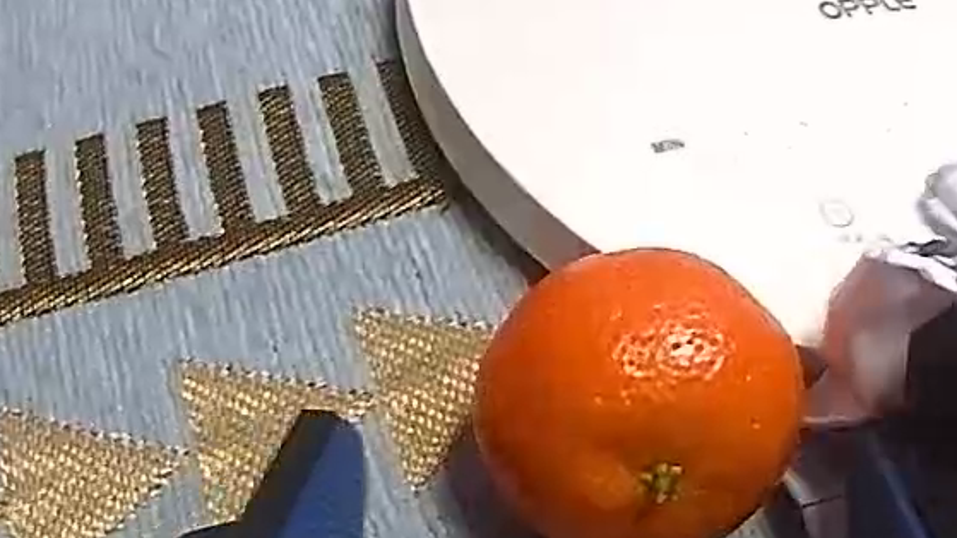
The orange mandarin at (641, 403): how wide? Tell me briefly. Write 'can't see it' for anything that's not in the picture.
4 centimeters, roughly.
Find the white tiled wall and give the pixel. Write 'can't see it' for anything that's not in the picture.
can't see it
